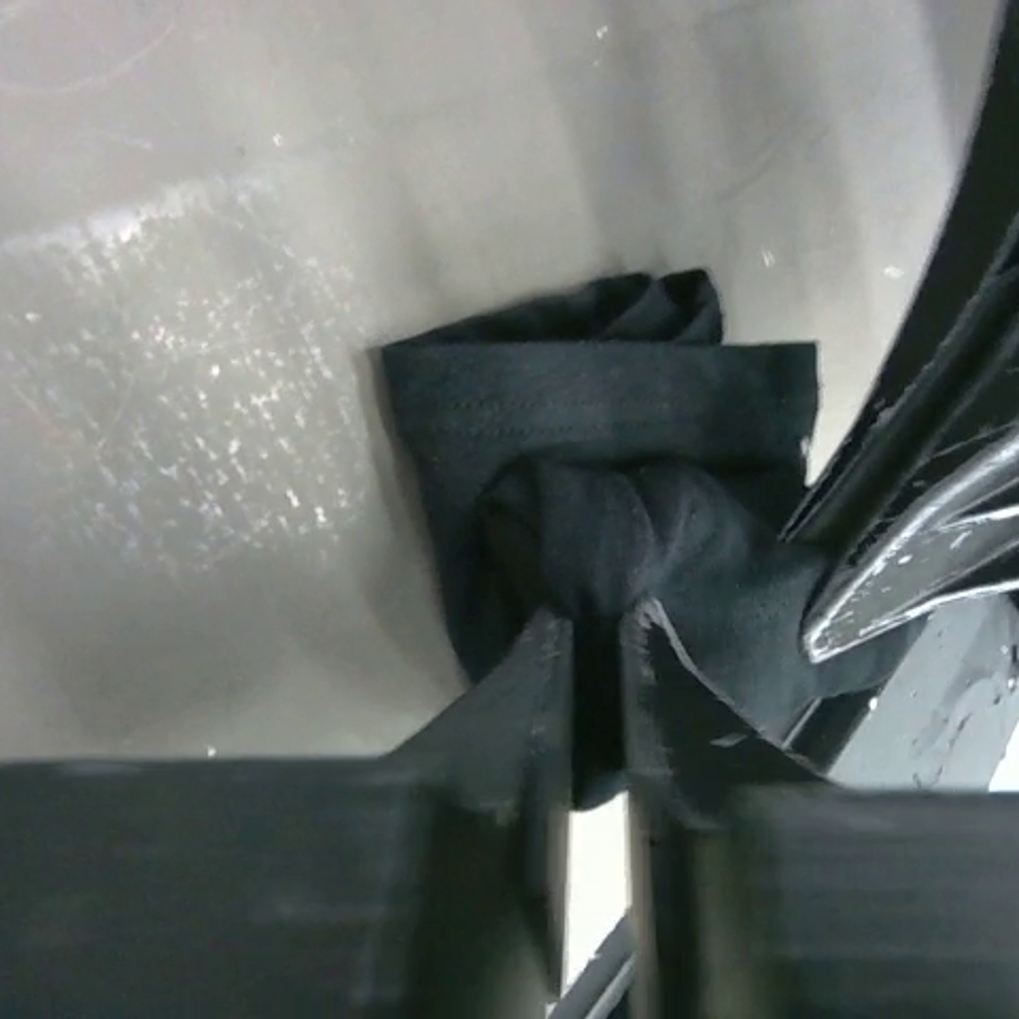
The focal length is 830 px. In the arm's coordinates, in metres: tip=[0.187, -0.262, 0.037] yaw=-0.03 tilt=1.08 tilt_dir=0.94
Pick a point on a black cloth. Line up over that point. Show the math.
Black cloth: pixel (608, 457)
Going straight down, the gripper lands at: (498, 599)
Error right in the image: about 0.009 m
Error up in the image: about 0.028 m
Image right, in the arm's axes = (cos(yaw), sin(yaw)) = (cos(-0.03), sin(-0.03)) = (1.000, -0.030)
Image up, in the arm's axes = (-sin(yaw), cos(yaw)) = (0.030, 1.000)
Move = error right * image right + error up * image up = 0.009 * (1.000, -0.030) + 0.028 * (0.030, 1.000) = (0.010, 0.028) m
Target = tip + move = (0.187, -0.262) + (0.010, 0.028) = (0.197, -0.234) m
Distance to move = sqrt(0.010^2 + 0.028^2) = 0.030 m
Already lined up (within 0.02 m)? 0.030 >= 0.02, so no
